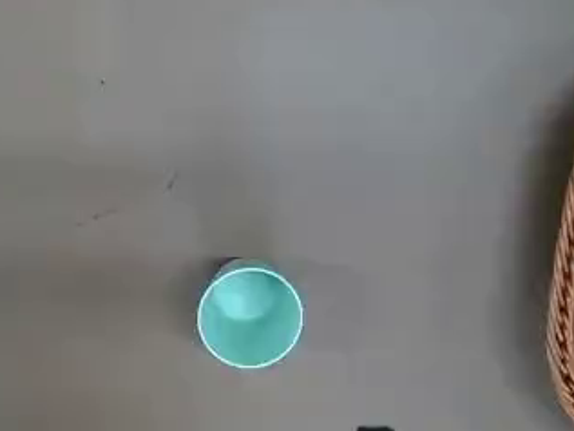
dist the spot at [241, 46] to the cup at pixel [252, 317]:
22.5 centimetres
estimated 3D distance, the spot at [437, 151] to the spot at [120, 277]:
28.6 centimetres
distance camera to the spot at [437, 151]:
60.0 centimetres
the cup at pixel [252, 317] depth value:
59.0 centimetres
depth at the spot at [377, 49]:
58.2 centimetres
lens-to-spot at [120, 277] distance:
59.0 centimetres
the spot at [382, 373] camera range:
62.4 centimetres
